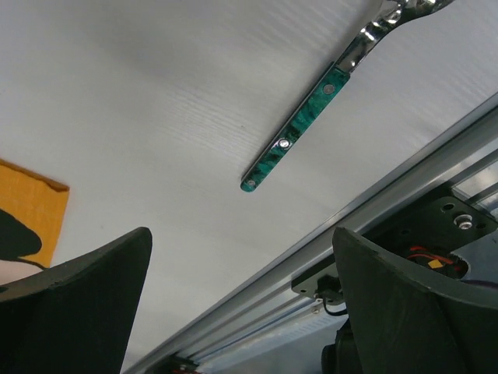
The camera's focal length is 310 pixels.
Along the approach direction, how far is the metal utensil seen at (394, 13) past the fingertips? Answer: Around 76 mm
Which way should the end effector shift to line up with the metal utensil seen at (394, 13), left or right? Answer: Right
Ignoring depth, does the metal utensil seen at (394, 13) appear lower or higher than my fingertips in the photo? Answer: Higher
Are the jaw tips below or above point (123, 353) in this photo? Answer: Above
